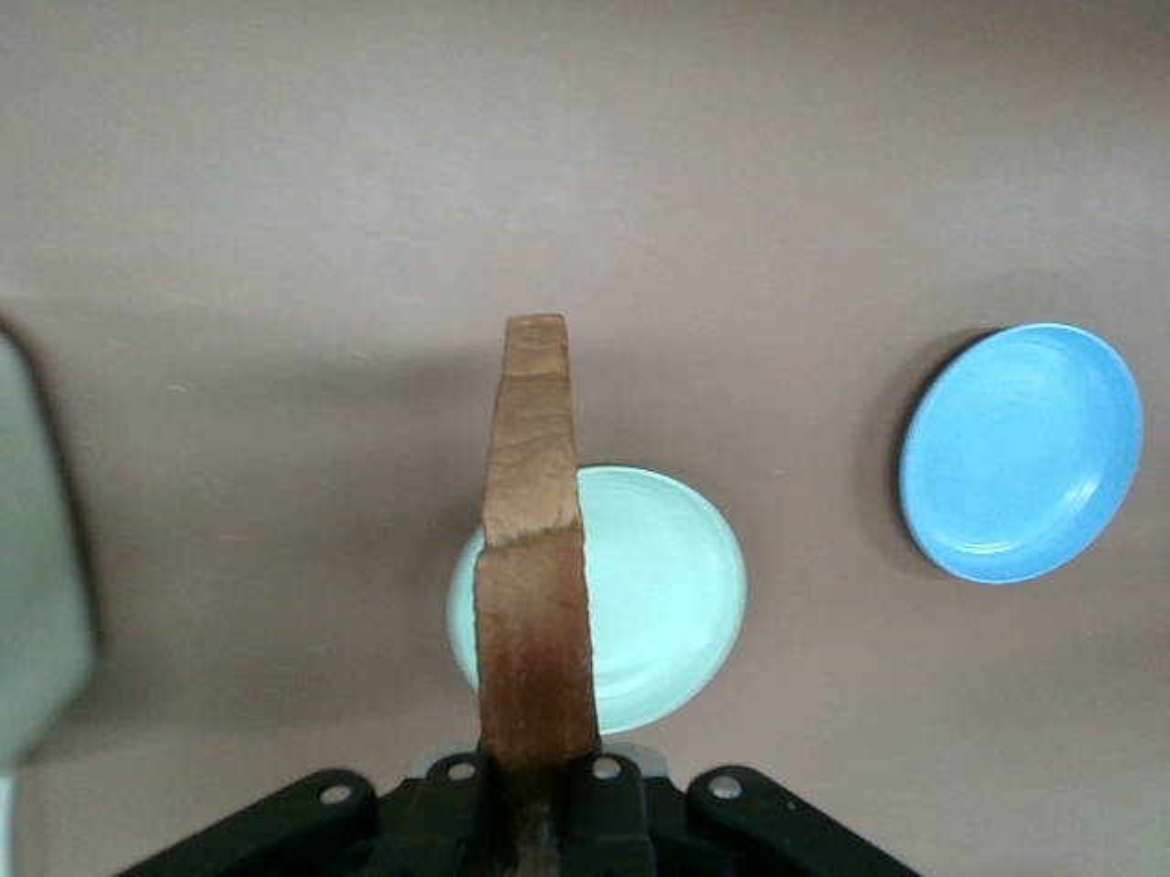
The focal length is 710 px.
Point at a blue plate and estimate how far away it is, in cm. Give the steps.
Position in the image: (1021, 448)
Edges: (924, 550), (1118, 357)
Apparent span = sqrt((1118 - 924)^2 + (550 - 357)^2) = 274 px
True span ≈ 20.3 cm
Distance = focal length * true span / apparent span = 710 * 20.3 / 274 = 52.6 cm
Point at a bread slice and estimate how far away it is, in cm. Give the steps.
Position in the image: (538, 711)
Edges: (484, 546), (582, 539)
Apparent span = sqrt((582 - 484)^2 + (546 - 539)^2) = 98 px
True span ≈ 1.6 cm
Distance = focal length * true span / apparent span = 710 * 1.6 / 98 = 11.6 cm
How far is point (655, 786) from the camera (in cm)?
12.0
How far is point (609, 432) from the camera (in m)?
0.480
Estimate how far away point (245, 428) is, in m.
0.434
